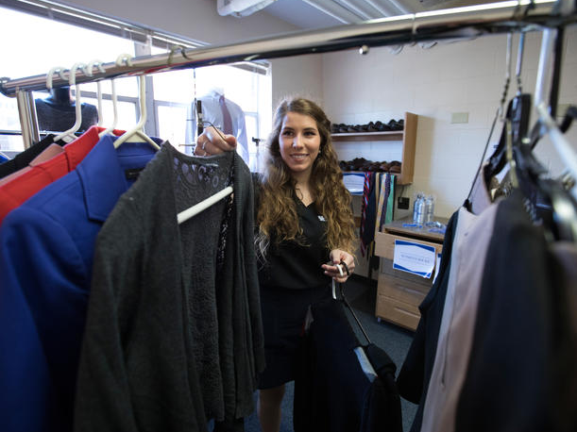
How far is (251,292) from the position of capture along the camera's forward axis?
0.88 meters

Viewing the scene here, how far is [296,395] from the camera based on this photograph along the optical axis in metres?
1.03

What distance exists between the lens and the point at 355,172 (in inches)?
120

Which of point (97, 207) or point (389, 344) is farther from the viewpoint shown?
point (389, 344)

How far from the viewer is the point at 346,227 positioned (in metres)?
1.32

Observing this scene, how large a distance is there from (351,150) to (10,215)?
10.8ft

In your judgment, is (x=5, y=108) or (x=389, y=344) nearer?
(x=5, y=108)

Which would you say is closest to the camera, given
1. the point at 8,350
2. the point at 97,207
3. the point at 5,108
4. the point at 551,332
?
the point at 551,332

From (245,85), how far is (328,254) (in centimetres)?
243

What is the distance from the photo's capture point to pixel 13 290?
0.38 meters

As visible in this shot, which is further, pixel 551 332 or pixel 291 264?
pixel 291 264

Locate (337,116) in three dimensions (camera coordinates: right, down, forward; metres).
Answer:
(0.60, -1.20, 3.48)

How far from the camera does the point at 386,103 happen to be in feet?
10.0

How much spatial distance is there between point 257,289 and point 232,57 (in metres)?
0.62

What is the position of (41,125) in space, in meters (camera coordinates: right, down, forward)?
(-1.18, -0.43, 1.40)

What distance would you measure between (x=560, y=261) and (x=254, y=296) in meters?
0.76

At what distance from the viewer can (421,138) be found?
2842mm

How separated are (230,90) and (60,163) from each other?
2.60 m

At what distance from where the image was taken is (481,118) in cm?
251

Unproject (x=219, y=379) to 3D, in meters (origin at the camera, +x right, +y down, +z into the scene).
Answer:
(-0.18, 0.43, 0.76)

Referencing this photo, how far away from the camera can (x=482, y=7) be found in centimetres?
42

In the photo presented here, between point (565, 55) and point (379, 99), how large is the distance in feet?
4.82

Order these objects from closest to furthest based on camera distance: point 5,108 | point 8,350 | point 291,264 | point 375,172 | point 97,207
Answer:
point 8,350 → point 97,207 → point 291,264 → point 5,108 → point 375,172
